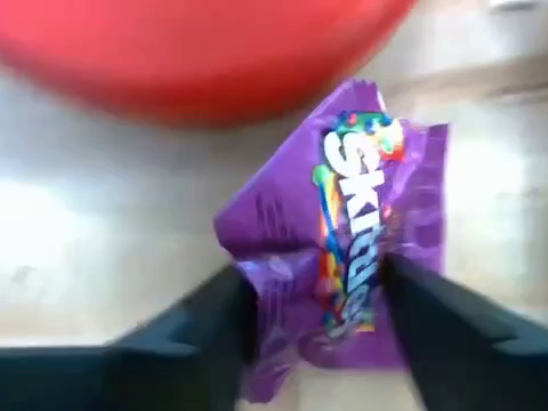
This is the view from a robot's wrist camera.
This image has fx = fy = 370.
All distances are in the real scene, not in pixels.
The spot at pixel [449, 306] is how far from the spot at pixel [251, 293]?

4.4 centimeters

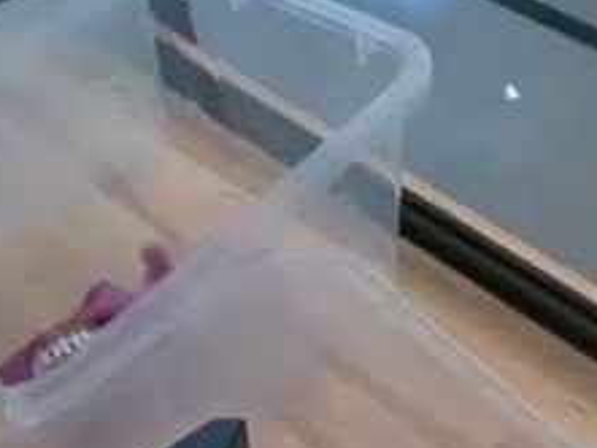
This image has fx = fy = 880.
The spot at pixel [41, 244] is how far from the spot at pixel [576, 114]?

160.8 centimeters

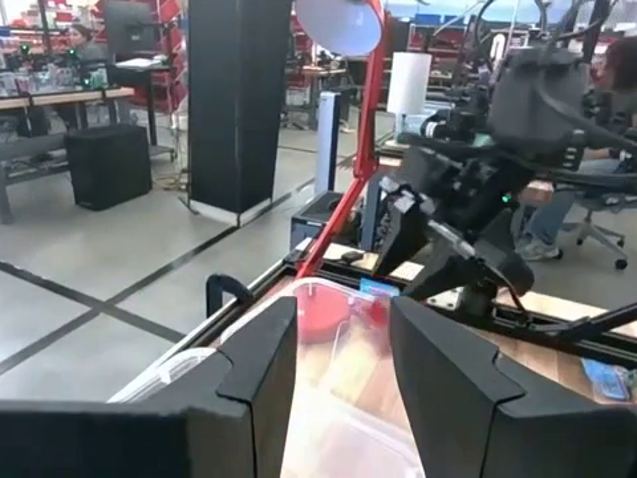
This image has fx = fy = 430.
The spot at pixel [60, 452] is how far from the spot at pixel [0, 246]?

346.3 centimeters

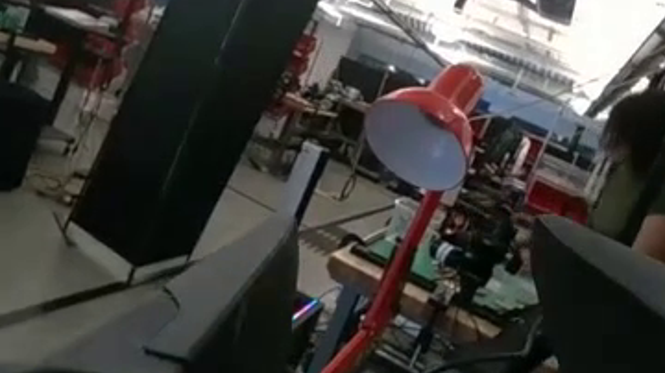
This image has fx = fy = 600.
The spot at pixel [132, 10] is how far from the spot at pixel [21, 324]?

268.4 centimeters

